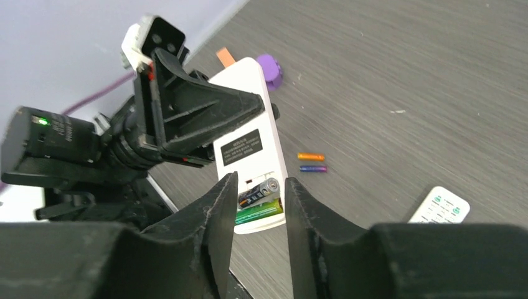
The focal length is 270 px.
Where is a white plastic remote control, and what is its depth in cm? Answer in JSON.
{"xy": [444, 208], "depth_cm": 35.8}
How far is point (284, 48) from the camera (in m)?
0.55
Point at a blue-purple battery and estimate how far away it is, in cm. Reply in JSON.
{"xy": [307, 168], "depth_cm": 44.0}
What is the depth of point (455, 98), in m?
0.43
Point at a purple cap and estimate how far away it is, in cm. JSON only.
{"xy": [272, 70], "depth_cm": 49.9}
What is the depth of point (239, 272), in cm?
41.8
